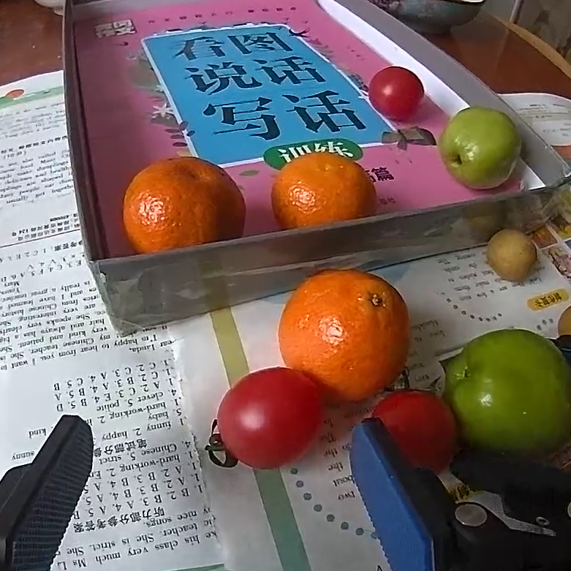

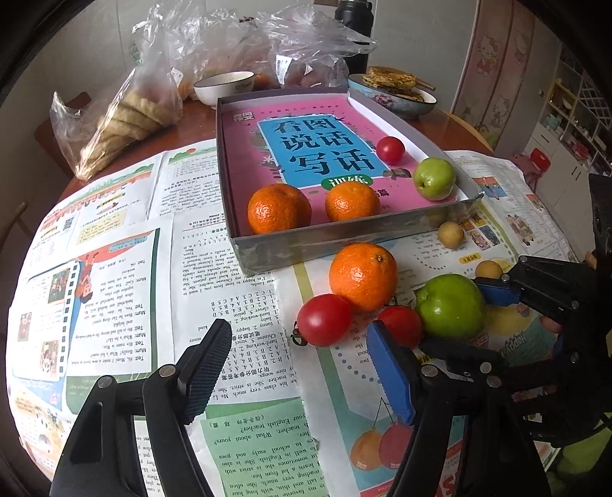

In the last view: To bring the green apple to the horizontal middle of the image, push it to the left.
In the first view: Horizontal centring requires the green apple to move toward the left.
